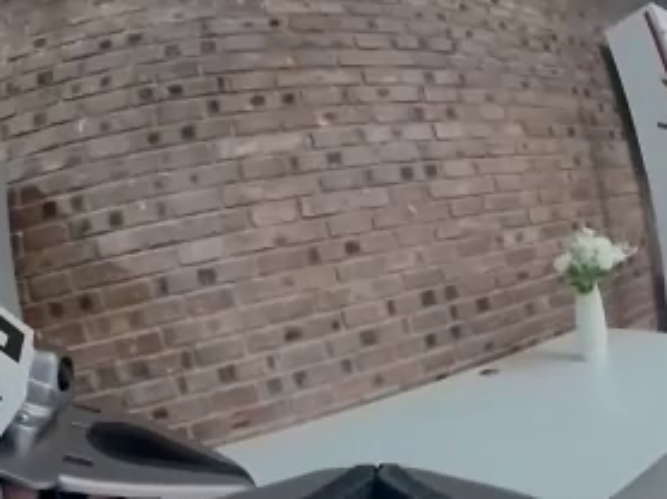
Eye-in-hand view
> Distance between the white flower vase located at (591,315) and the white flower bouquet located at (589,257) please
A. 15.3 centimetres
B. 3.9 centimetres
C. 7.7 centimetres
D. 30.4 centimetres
A
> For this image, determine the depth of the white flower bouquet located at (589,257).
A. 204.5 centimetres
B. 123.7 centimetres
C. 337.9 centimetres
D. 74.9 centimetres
D
